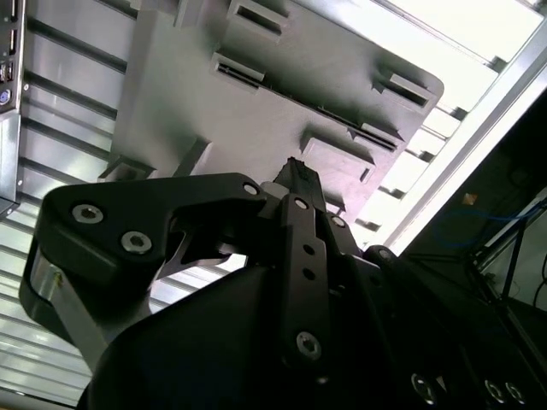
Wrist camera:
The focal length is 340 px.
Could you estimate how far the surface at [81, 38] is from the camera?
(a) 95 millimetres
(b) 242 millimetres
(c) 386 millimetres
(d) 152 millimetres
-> (b)
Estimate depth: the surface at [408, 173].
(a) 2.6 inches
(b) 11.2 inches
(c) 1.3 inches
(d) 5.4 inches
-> (b)
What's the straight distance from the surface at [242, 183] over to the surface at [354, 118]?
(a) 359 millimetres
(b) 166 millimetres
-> (b)
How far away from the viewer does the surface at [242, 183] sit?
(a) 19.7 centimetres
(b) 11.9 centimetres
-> (b)
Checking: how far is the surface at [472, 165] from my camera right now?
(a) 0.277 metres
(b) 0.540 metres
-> (a)
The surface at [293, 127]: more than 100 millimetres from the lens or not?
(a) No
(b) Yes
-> (b)
